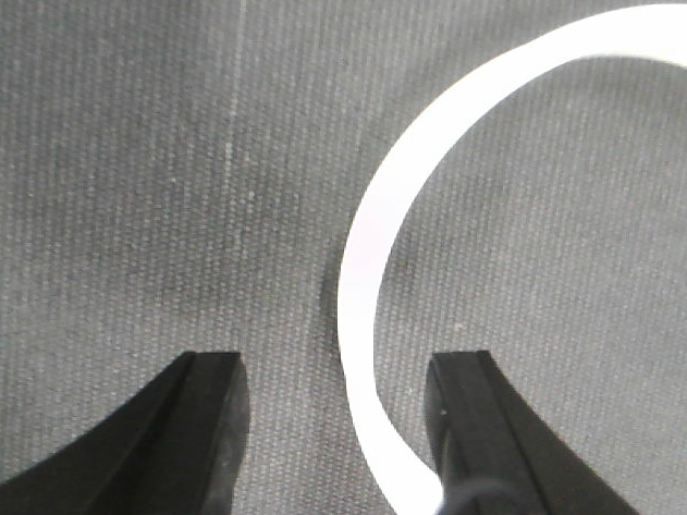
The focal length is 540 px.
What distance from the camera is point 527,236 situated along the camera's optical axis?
0.475ft

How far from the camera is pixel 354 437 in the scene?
0.159 m

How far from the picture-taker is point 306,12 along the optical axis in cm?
12.1

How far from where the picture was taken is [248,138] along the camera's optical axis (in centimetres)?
12.9

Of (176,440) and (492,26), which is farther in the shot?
(492,26)

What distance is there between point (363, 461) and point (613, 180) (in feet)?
0.342

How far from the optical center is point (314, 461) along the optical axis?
0.154m

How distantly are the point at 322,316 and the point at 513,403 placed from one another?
0.213ft

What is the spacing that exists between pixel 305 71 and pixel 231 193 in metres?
0.034

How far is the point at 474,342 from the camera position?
0.151 meters

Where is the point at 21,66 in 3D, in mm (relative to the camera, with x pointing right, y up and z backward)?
(-70, 42, -116)

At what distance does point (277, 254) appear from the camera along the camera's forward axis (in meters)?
0.136

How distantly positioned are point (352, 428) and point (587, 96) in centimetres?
10.8

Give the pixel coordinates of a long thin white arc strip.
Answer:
(371, 269)

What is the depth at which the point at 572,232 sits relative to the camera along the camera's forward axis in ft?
0.485

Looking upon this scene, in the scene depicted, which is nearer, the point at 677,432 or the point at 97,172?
the point at 97,172

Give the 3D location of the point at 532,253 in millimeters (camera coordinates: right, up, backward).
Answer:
(51, 1, -147)
